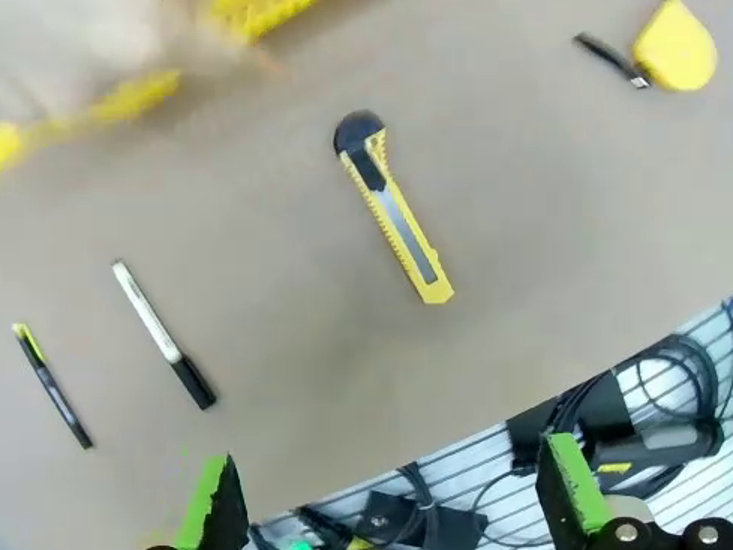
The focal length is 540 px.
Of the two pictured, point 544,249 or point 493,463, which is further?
point 493,463

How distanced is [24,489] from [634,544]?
1.913ft

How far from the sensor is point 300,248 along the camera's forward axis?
38.6cm

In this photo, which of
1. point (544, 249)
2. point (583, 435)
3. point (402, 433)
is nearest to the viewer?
point (544, 249)

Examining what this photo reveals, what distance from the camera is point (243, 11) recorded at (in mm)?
265

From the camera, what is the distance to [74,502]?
18.03 inches

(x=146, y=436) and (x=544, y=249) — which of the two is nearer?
(x=544, y=249)

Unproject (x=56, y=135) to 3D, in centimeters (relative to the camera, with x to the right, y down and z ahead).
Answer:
(-24.5, -11.3, 37.3)

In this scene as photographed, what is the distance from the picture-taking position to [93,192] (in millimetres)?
382

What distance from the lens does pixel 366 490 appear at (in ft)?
1.969

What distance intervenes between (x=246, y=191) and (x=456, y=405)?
22.7cm

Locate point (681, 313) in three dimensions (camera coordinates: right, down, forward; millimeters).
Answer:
(255, 30, 388)

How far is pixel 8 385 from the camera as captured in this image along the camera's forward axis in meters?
0.429

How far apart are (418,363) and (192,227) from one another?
19.7cm

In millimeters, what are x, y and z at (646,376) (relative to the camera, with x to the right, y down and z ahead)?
(318, 113, 552)

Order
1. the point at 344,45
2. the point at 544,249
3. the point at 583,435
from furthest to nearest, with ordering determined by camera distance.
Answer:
the point at 583,435, the point at 544,249, the point at 344,45

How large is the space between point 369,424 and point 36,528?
40.2cm

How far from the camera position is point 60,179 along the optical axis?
38.0cm

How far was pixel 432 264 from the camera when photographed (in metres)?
0.378

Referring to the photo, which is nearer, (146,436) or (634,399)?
(146,436)

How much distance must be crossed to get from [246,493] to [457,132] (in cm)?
34.3

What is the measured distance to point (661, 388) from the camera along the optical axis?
1.823ft

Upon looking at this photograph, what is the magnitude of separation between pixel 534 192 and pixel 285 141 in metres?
0.179
